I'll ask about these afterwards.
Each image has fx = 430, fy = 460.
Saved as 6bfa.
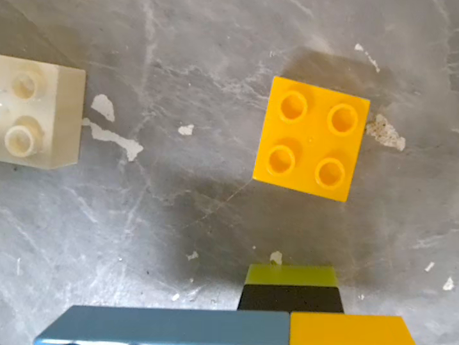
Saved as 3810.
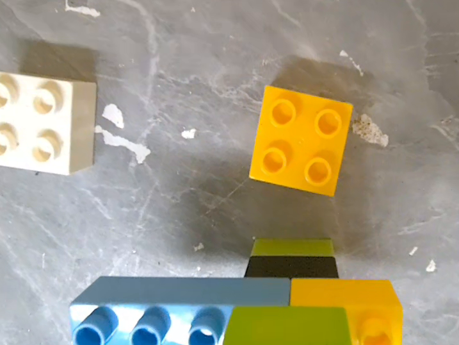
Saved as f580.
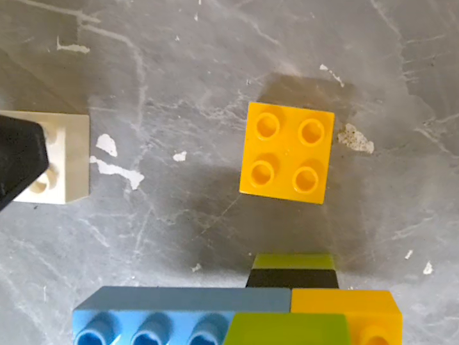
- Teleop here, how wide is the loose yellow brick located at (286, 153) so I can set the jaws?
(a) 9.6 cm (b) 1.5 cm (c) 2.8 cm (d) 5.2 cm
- c
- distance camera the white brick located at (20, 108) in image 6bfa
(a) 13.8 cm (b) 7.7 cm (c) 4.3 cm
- a
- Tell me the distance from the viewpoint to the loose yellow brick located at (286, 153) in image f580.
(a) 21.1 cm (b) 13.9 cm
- b
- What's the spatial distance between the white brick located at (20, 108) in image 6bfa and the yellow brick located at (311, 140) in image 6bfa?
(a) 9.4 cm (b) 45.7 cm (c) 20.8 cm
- a
